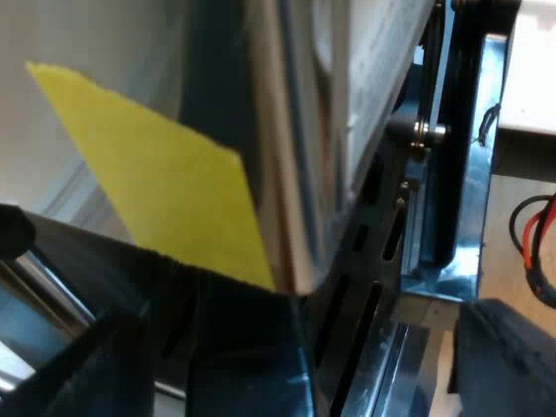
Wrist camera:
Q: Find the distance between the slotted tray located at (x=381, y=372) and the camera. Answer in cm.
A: 25.2
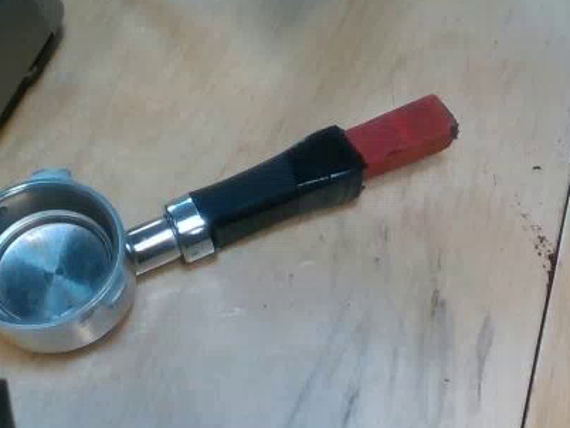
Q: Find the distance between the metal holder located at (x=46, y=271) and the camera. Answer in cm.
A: 33.3
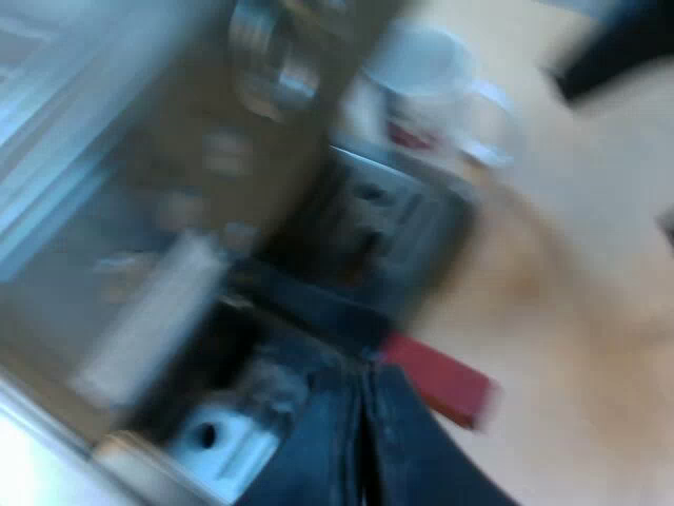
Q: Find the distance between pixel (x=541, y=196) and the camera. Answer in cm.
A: 54.2
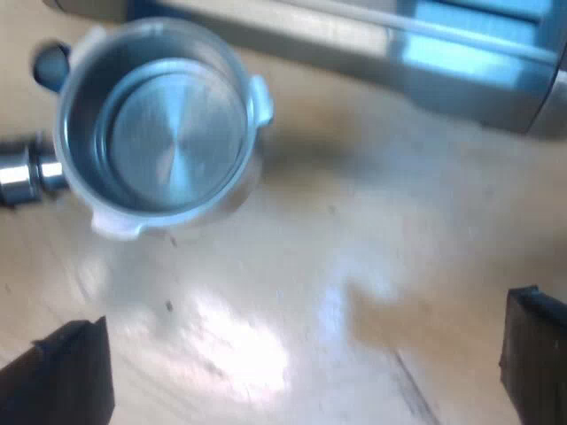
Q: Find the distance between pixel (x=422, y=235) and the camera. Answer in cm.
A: 30.0
